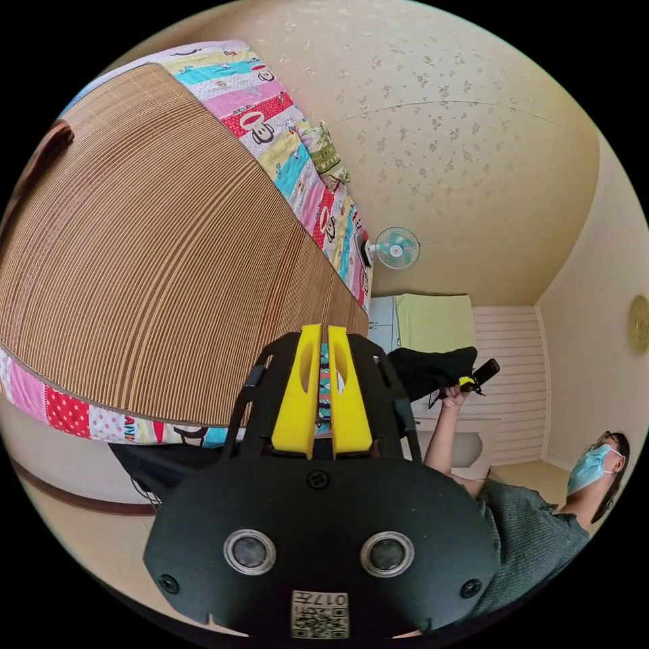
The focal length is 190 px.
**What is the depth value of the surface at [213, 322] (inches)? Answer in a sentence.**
The camera is separated from the surface at [213, 322] by 15 inches.

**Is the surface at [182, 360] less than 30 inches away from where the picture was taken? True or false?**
true

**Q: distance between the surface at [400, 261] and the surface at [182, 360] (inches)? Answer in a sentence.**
The surface at [400, 261] and the surface at [182, 360] sit about 58 inches from each other.

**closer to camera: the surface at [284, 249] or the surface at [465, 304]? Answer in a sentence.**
Comparing the surface at [284, 249] with the surface at [465, 304], the nearer to the camera is the surface at [284, 249].

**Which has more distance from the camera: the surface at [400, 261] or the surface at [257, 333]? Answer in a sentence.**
Between the surface at [400, 261] and the surface at [257, 333], the one that lies farther from the camera is the surface at [400, 261].

